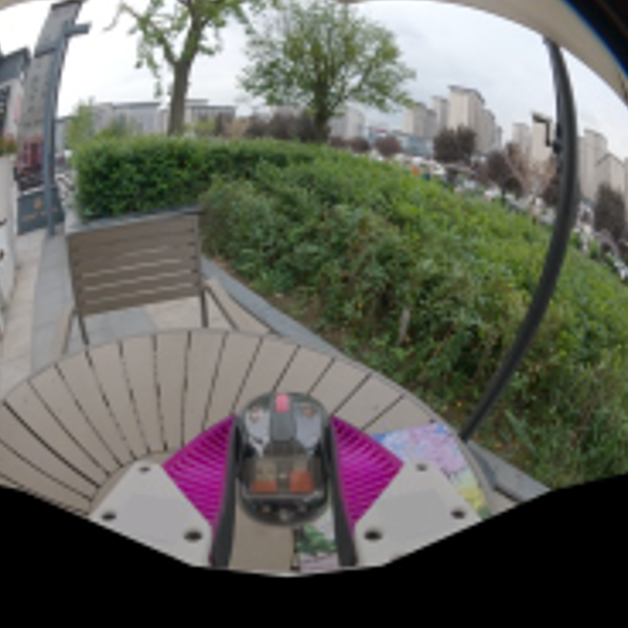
Assess if point (203, 220) is at a larger distance from the camera than point (329, 517). Answer yes or no. Answer: yes
Which is nearest the camera out of point (35, 353) and point (83, 165)? Answer: point (35, 353)
Depth estimate for point (206, 264), please. Measure in metres. Round it. Number only. Answer: 2.7
what's the real distance point (329, 517) to point (216, 223)
Measure in metres. Round it. Number only. Answer: 2.9
How far apart, point to point, are point (226, 165) and point (35, 353) in metres? Round it. Number only. Answer: 3.1
I need to know which is nearer the camera, point (226, 165) or point (216, 223). Answer: point (216, 223)
